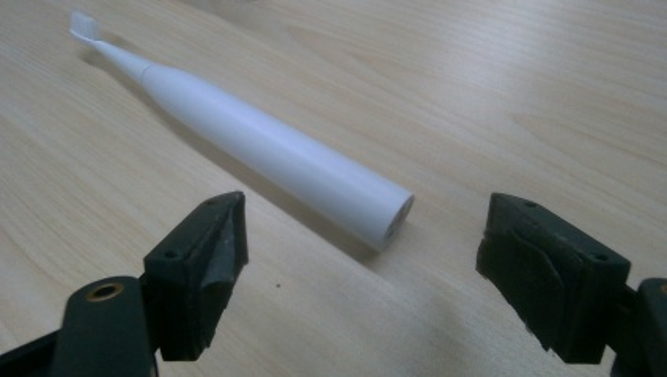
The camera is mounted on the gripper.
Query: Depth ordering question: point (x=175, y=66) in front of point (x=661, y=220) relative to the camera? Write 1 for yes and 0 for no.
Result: 0
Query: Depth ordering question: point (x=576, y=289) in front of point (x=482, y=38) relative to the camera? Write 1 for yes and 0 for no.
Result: 1
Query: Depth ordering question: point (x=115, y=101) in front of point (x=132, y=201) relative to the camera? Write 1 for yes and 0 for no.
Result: 0
